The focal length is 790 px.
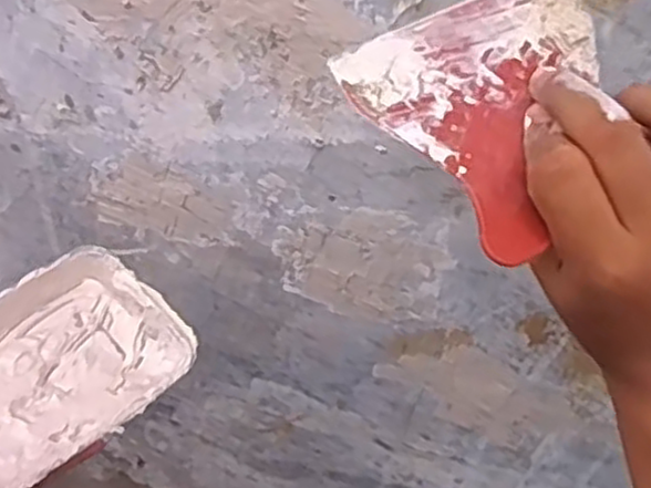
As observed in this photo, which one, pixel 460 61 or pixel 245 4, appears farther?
pixel 245 4

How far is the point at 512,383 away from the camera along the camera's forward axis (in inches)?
26.46

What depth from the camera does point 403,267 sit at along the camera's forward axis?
1.944 feet

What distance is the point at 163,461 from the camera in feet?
3.347

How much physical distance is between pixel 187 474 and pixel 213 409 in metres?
0.203

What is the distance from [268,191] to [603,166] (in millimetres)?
317

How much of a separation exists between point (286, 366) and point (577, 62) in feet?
1.570

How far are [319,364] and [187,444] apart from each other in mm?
307

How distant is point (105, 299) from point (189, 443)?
0.445 meters

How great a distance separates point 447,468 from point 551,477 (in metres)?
0.102

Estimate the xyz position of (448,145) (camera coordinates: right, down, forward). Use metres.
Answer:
(0.048, -0.039, 0.313)

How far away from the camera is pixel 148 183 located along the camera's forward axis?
598 millimetres

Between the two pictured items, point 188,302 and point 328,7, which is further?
point 188,302

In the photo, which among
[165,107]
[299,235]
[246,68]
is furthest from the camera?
[299,235]

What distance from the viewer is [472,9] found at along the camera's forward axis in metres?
0.339

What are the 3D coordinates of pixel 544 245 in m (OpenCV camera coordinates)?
(0.082, 0.000, 0.306)

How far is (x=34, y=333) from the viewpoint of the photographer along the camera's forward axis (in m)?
0.525

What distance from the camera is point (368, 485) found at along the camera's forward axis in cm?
89.7

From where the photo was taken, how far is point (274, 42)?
467 millimetres

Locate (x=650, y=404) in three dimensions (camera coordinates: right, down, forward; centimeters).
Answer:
(13.4, 6.7, 33.7)

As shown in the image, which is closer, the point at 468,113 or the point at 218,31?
the point at 468,113

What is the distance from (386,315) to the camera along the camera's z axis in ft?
2.120

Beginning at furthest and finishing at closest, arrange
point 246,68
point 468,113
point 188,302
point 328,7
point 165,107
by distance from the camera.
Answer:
1. point 188,302
2. point 165,107
3. point 246,68
4. point 328,7
5. point 468,113
